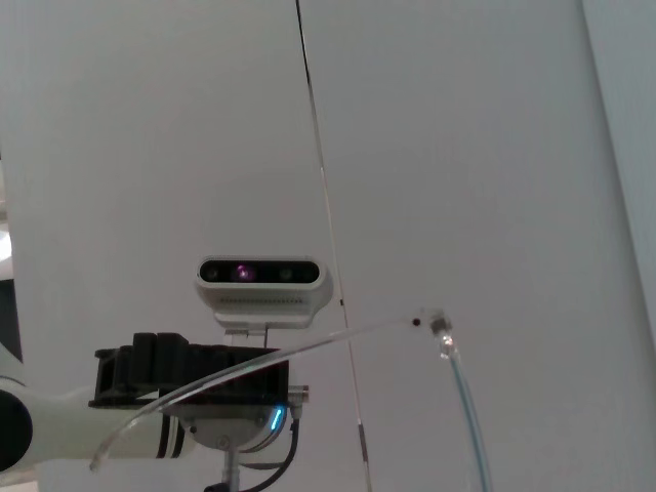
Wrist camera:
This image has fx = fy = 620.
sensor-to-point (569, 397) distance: 77.4 cm
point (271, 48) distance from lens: 79.7 cm
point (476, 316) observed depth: 78.0 cm
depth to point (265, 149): 78.8 cm
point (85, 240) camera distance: 77.0 cm
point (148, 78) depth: 79.0 cm
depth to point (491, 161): 79.6 cm
